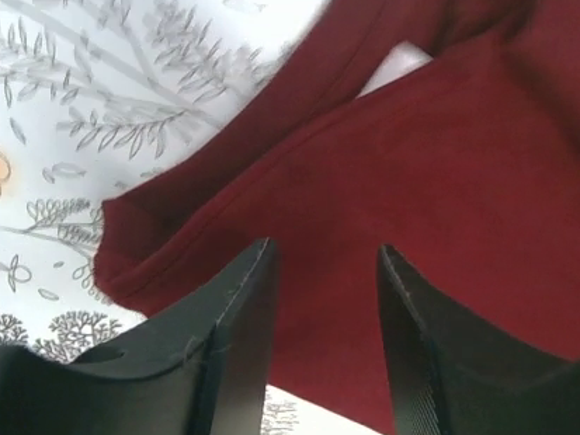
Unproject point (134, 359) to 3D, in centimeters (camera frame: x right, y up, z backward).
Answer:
(-2.0, -1.8, -7.3)

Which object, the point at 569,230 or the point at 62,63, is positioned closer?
the point at 62,63

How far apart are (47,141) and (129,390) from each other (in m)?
0.141

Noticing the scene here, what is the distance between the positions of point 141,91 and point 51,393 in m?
0.138

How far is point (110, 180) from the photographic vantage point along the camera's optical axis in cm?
17.7

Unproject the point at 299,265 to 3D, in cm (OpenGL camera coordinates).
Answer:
(0.4, -1.6, -18.6)

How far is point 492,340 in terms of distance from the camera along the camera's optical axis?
8.0 cm

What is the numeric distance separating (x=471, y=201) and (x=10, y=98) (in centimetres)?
14.8

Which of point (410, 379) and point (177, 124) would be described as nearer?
point (410, 379)

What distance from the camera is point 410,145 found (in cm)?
17.5

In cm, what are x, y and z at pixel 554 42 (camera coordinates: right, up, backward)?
(7.9, 5.2, -15.6)

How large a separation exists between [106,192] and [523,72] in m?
0.136

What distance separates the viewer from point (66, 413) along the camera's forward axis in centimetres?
4.5

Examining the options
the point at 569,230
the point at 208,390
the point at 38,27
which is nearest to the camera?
the point at 208,390

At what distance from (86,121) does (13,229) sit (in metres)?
0.043

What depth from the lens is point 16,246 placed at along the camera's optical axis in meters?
0.183

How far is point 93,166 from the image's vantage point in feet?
0.575

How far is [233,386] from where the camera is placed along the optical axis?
0.320ft

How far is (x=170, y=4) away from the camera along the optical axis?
6.29 inches

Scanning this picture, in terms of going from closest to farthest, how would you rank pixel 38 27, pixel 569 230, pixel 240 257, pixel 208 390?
pixel 208 390
pixel 240 257
pixel 38 27
pixel 569 230

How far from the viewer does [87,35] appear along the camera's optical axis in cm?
16.1
